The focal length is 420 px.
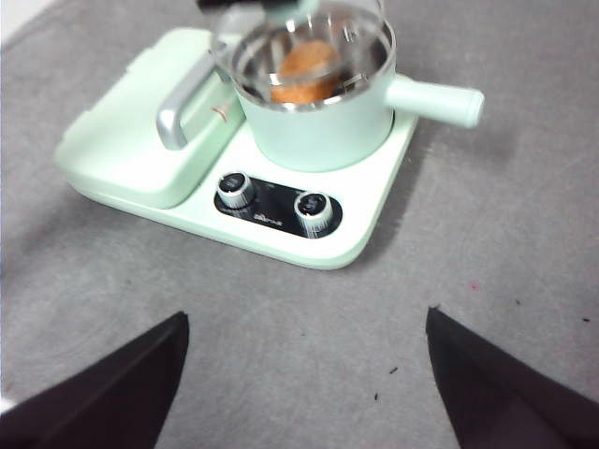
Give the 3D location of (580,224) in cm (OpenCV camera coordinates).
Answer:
(26.1, 0.1, 40.4)

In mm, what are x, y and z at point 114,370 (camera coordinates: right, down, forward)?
(-40, 31, 88)

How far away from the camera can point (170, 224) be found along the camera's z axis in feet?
1.473

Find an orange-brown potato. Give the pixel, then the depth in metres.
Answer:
[303, 65], 0.387 metres

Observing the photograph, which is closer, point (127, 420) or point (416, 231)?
point (127, 420)

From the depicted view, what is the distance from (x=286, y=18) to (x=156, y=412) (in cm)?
36.8

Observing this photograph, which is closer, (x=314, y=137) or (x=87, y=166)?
(x=314, y=137)

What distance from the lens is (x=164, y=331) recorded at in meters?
0.106

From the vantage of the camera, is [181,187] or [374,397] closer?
[374,397]

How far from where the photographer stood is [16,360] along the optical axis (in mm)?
421

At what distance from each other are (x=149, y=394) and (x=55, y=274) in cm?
45.0

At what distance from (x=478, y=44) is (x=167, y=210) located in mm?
469

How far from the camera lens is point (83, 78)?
27.56 inches

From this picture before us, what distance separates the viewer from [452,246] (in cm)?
41.3

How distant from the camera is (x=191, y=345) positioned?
1.309ft

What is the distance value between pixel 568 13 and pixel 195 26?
58.0cm

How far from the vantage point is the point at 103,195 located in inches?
18.16

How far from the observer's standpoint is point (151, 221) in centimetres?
49.6
